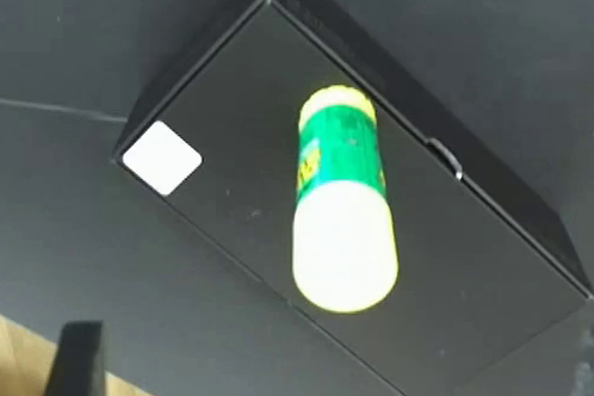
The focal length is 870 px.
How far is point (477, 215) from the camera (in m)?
0.368
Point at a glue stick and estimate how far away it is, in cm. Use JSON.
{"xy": [341, 195], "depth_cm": 27.1}
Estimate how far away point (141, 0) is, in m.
0.418
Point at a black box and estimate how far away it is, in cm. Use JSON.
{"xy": [470, 282], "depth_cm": 38.6}
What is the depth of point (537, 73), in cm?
41.0
